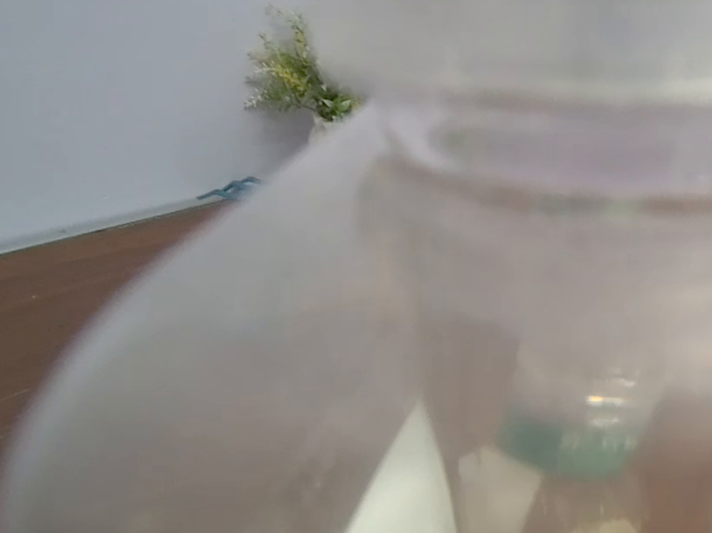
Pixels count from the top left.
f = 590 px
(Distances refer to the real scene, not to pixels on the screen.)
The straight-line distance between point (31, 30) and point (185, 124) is 12.8 cm.
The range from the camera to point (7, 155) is 58.8 cm.
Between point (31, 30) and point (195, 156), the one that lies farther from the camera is point (195, 156).
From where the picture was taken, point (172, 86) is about 66.0 cm away.
